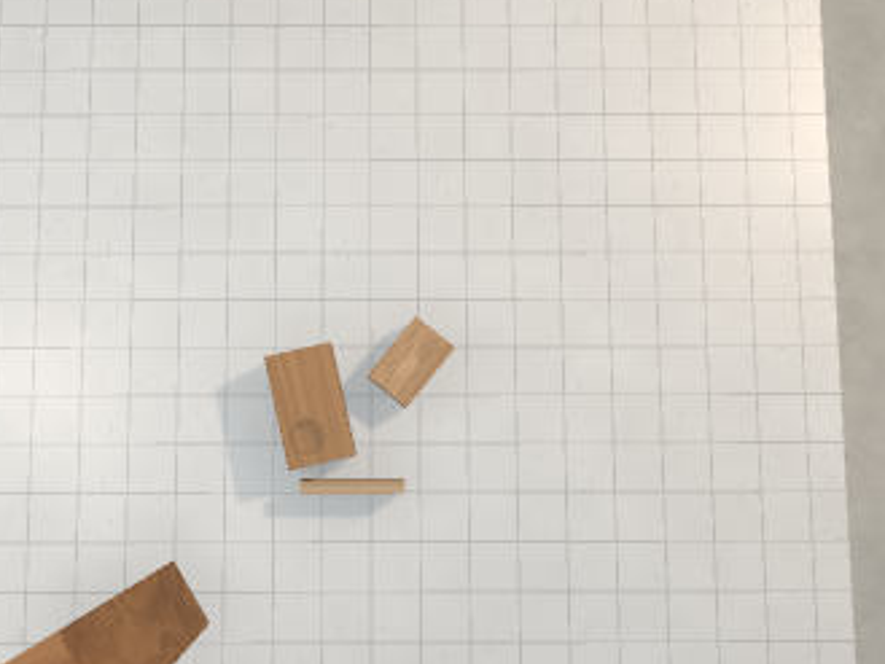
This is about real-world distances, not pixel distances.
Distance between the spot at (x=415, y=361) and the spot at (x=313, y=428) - 3 in
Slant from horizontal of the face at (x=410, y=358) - 0 degrees
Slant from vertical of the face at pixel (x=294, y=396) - 90 degrees
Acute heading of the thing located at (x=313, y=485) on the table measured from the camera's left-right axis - 1 degree
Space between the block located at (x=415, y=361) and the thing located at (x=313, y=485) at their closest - 2 in
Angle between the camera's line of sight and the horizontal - 81 degrees
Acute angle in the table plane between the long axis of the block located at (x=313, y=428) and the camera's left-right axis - 77 degrees
